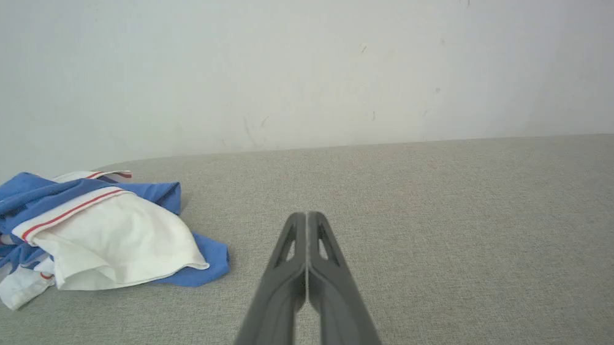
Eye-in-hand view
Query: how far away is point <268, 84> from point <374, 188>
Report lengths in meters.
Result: The real-world distance between point <374, 188> and point <268, 84> is approximately 0.337 meters.
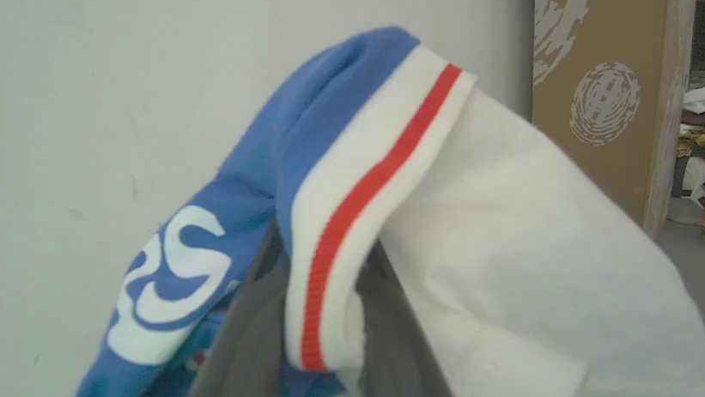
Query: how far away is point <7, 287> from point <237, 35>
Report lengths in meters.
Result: The real-world distance between point <237, 35> and point <7, 287> is approximately 0.341 meters.
